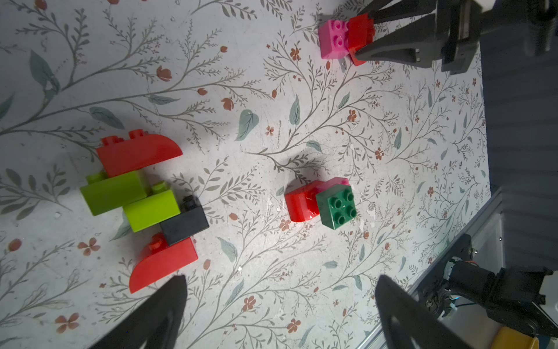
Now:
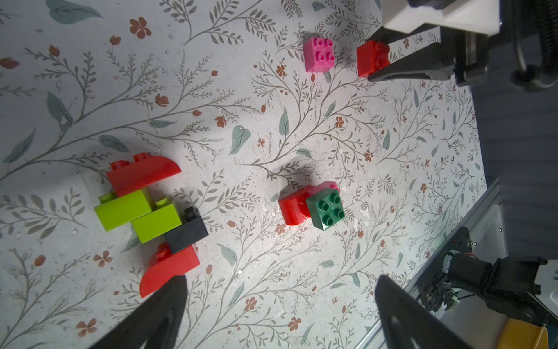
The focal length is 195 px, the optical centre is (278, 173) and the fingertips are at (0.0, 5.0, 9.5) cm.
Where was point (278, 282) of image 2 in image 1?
[279, 281]
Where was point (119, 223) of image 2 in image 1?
[109, 208]
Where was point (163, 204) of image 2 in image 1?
[160, 189]
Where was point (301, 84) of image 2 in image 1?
[315, 71]
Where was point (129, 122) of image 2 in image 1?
[126, 95]
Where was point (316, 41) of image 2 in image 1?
[334, 24]
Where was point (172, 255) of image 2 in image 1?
[168, 247]
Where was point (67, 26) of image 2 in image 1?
out of view
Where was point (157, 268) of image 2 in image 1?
[150, 261]
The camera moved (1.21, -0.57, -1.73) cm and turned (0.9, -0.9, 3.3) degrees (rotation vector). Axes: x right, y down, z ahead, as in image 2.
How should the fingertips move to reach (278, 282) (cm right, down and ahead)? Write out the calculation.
In image 1: (279, 281)
Lens distortion: small
With the camera's turn undone = (279, 281) rotated by (-0.9, 0.9, -3.3) degrees = (288, 285)
Shift in x = 288 − 278 = 10 px
Pixels from centre = 288 − 278 = 10 px
Depth = (focal length × move right − pixels from centre × move ahead) ÷ shift = (195 × 1.21 − 10 × (-1.73)) ÷ 10 = (235.95 − (-17.3)) ÷ 10 = 253.25 ÷ 10 = 25.3 cm
Right of the camera ≈ 0.0 cm
Down from the camera ≈ 13.2 cm
Offset = (right, down, depth) − fingertips = (0.0, 13.2, 25.3) − (0.0, 5.0, 9.5) = (0.0, 8.2, 15.8) cm
Between the fingers? no
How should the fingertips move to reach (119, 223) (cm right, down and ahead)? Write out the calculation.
In image 1: (109, 208)
Lens distortion: small
With the camera's turn undone = (109, 208) rotated by (-0.9, 0.9, -3.3) degrees = (116, 220)
Shift in x = 116 − 119 = -3 px, too small to triangulate
Depth ≈ 14.8 cm
Right of the camera ≈ -12.1 cm
Down from the camera ≈ 3.6 cm
Offset = (right, down, depth) − fingertips = (-12.1, 3.6, 14.8) − (0.0, 5.0, 9.5) = (-12.1, -1.4, 5.3) cm
Between the fingers? no
